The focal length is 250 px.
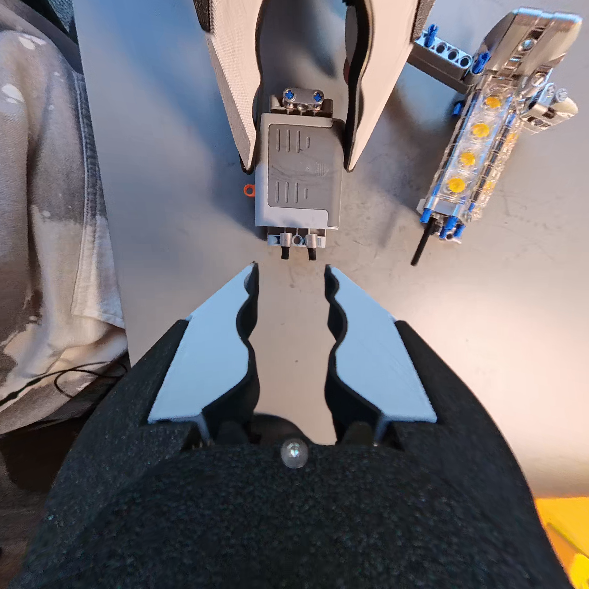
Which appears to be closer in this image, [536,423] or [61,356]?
[61,356]

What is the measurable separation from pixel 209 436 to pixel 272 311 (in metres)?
0.138

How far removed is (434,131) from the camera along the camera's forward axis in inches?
7.20

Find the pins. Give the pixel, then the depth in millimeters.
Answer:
(285,242), 157 millimeters

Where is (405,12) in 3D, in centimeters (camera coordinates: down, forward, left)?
(-12.0, 10.5, -4.7)

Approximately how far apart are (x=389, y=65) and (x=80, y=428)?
0.443 m

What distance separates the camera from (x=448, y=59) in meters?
0.143

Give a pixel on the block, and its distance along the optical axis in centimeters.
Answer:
(299, 178), 15.2 centimeters

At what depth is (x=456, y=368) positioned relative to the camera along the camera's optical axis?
22.5 cm

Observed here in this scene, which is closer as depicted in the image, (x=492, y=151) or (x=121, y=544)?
(x=121, y=544)

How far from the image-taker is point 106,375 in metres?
0.255

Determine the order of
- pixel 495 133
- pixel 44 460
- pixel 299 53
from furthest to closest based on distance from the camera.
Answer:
pixel 44 460 > pixel 299 53 > pixel 495 133

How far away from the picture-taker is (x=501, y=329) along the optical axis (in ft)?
0.722

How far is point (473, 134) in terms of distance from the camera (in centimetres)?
14.5

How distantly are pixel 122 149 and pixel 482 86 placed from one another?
0.233 metres

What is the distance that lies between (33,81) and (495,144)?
305 mm

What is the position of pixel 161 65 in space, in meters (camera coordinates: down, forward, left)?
(-0.150, 0.161, 0.087)

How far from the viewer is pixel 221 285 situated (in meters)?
0.194

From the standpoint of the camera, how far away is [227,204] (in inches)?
7.17
